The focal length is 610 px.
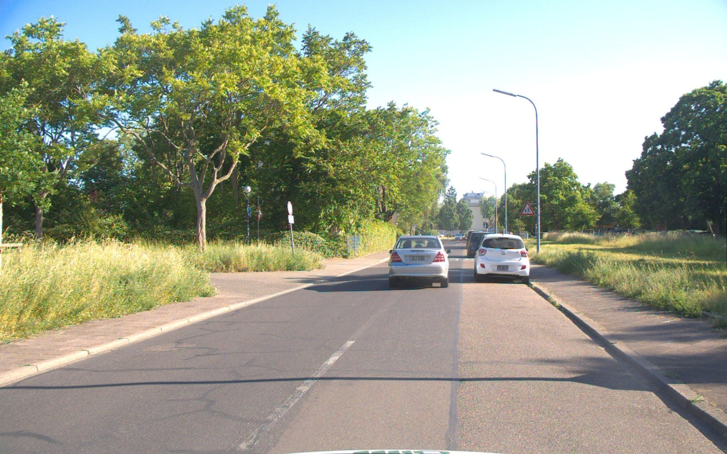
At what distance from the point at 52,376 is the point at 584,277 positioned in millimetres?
16098

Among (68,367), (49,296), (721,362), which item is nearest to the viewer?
(721,362)

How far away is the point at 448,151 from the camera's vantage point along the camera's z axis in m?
59.8

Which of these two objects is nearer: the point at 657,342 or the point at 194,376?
the point at 194,376

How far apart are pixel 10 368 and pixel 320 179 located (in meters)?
29.3

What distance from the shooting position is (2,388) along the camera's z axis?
6.58 metres

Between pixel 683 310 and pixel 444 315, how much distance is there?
13.7 feet

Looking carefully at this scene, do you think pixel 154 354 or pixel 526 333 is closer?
pixel 154 354

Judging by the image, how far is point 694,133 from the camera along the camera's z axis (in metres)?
62.5

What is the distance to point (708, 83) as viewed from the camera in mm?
65434

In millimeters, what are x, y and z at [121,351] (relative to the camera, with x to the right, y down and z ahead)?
(-3560, 1755, 8773)

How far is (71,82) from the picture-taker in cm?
2595

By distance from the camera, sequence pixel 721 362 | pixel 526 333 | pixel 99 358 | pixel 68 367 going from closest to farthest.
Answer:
pixel 721 362 → pixel 68 367 → pixel 99 358 → pixel 526 333

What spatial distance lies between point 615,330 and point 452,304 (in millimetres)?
4264

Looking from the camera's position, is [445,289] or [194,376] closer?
[194,376]

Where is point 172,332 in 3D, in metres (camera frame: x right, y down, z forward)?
(-3.38, 1.79, 10.50)

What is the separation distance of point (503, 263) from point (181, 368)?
1344 cm

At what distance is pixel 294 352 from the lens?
26.7 ft

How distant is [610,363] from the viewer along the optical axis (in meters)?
7.36

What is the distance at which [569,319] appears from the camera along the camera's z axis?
36.0ft

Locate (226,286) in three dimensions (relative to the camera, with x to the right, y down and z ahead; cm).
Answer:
(-470, 199, 2012)

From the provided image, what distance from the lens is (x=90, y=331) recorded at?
10278mm

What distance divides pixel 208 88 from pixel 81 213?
19.0 meters
